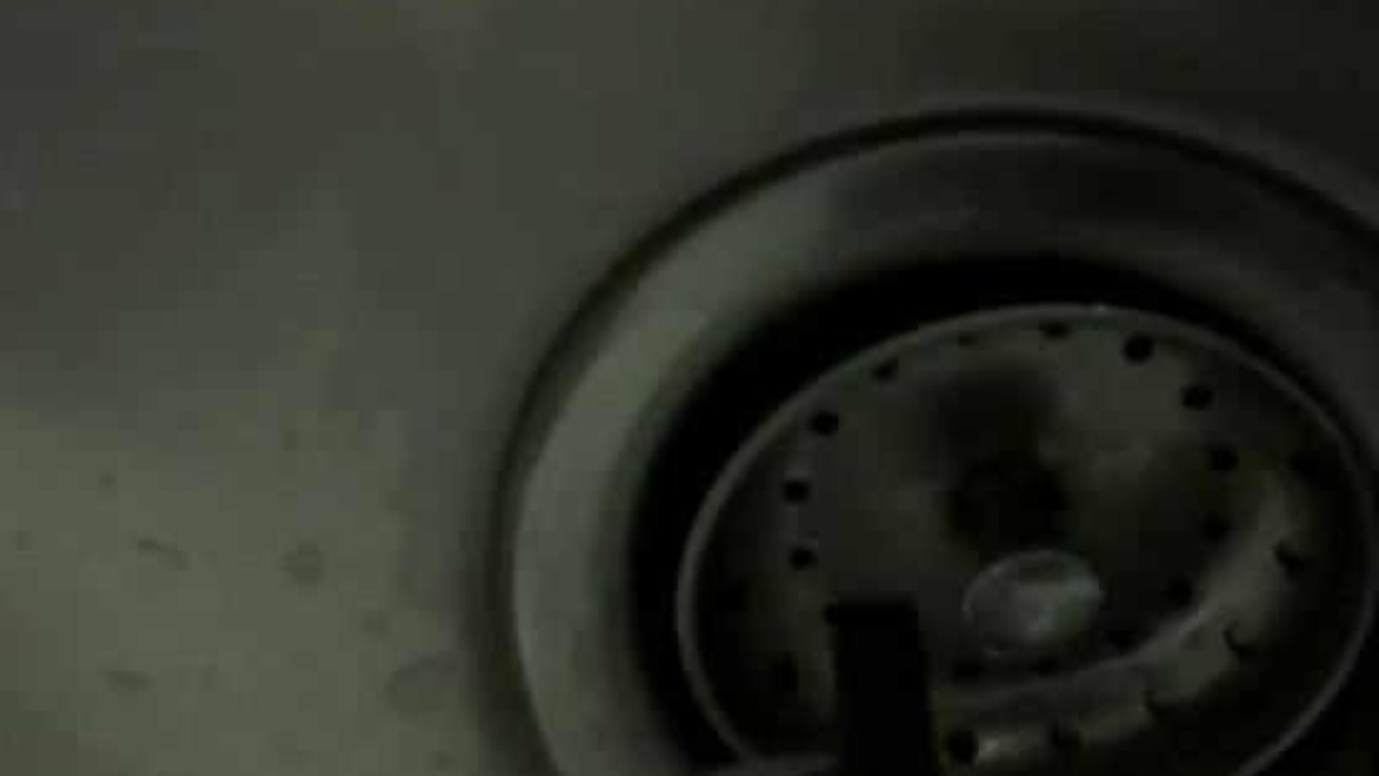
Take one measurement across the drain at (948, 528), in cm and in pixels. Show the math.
Real span ≈ 7.4 cm
Endpoints: (737, 441), (1335, 690)
Span in the image = √((1335 − 737)² + (690 − 441)²) = 648 px
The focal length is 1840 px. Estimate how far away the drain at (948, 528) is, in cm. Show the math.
Distance = focal length × real span / span in the image = 1840 × 7.4 / 648 = 21.0 cm
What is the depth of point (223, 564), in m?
0.210
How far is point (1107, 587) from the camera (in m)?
0.211
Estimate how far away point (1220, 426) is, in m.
0.199
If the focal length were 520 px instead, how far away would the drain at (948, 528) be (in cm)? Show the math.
Distance = focal length × real span / span in the image = 520 × 7.4 / 648 = 5.9 cm
